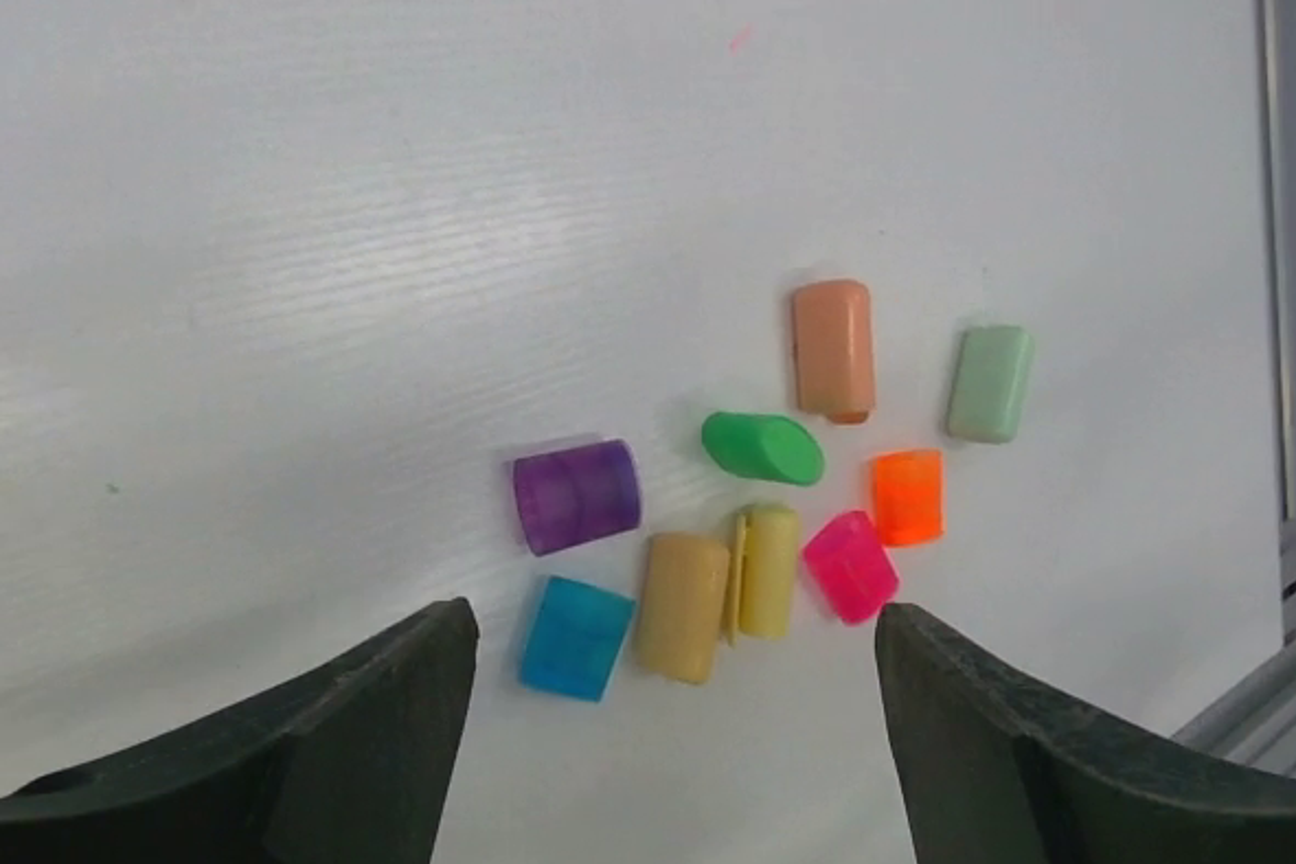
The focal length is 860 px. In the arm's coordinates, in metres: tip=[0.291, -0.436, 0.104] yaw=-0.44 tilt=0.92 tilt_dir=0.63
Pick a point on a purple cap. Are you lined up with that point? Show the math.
Purple cap: pixel (577, 492)
Where the gripper would land if lowered vertically: (505, 554)
Error right in the picture ≈ 0.014 m
Error up in the picture ≈ 0.017 m
Picture right, in the arm's axes = (cos(yaw), sin(yaw)) = (cos(-0.44), sin(-0.44)) = (0.905, -0.426)
Picture up, in the arm's axes = (-sin(yaw), cos(yaw)) = (0.426, 0.905)
Move = error right × picture right + error up × picture up = 0.014 × (0.905, -0.426) + 0.017 × (0.426, 0.905) = (0.020, 0.009) m
Goal = tip + move = (0.291, -0.436) + (0.020, 0.009) = (0.311, -0.427) m
Distance to move = √(0.020² + 0.009²) = 0.022 m
Lined up (within 0.02 m)? 0.022 ≥ 0.02, so no
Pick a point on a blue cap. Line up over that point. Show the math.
Blue cap: pixel (582, 621)
Where the gripper would land if lowered vertically: (505, 554)
Error right in the picture ≈ 0.017 m
Error up in the picture ≈ -0.019 m
Picture right, in the arm's axes = (cos(yaw), sin(yaw)) = (cos(-0.44), sin(-0.44)) = (0.905, -0.426)
Picture up, in the arm's axes = (-sin(yaw), cos(yaw)) = (0.426, 0.905)
Move = error right × picture right + error up × picture up = 0.017 × (0.905, -0.426) + (-0.019) × (0.426, 0.905) = (0.007, -0.024) m
Goal = tip + move = (0.291, -0.436) + (0.007, -0.024) = (0.298, -0.460) m
Distance to move = √(0.007² + (-0.024)²) = 0.025 m
Already lined up (within 0.02 m)? 0.025 ≥ 0.02, so no
